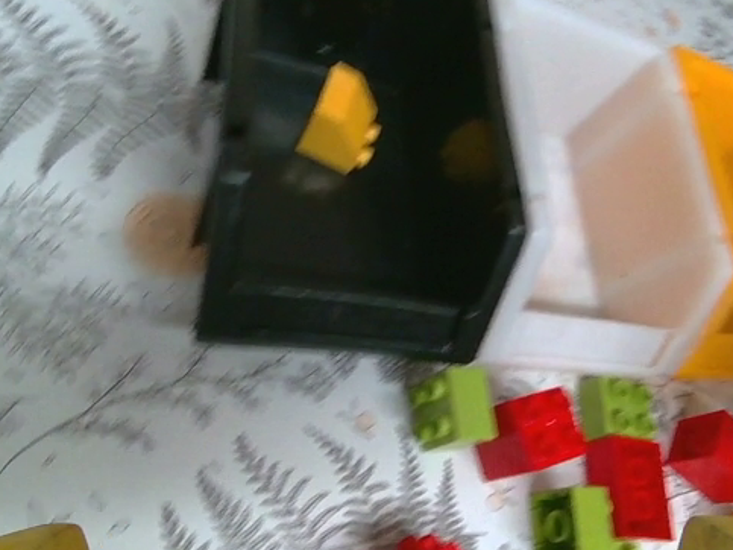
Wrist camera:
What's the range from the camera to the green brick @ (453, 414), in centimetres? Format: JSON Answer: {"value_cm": 24.6}
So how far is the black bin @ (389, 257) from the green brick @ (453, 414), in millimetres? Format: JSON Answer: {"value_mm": 89}
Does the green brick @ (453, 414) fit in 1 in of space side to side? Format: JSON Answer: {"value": false}
